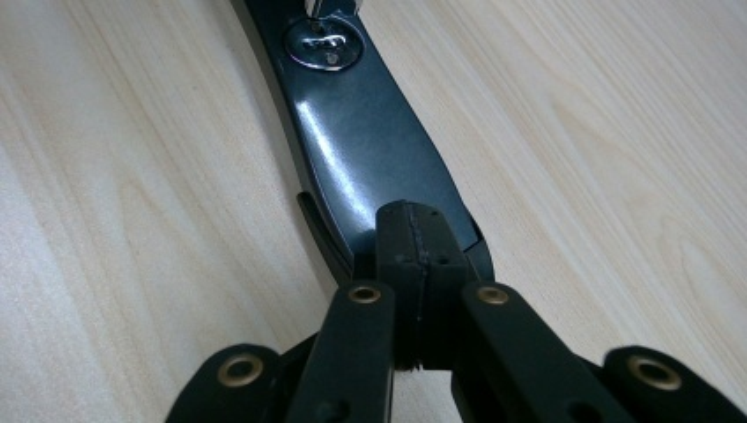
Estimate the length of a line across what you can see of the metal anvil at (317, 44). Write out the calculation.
True span ≈ 2.6 cm
Opposite edges: (286, 44), (362, 44)
Span in pixels = 362 - 286 = 76 px
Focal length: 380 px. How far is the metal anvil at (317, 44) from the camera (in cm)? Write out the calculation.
Distance from the camera = focal length * true span / span in pixels = 380 * 2.6 / 76 = 13.0 cm
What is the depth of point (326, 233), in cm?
11.6
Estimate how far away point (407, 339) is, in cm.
7.8
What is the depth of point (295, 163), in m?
0.128
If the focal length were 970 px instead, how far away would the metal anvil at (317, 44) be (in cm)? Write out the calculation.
Distance from the camera = focal length * true span / span in pixels = 970 * 2.6 / 76 = 33.2 cm
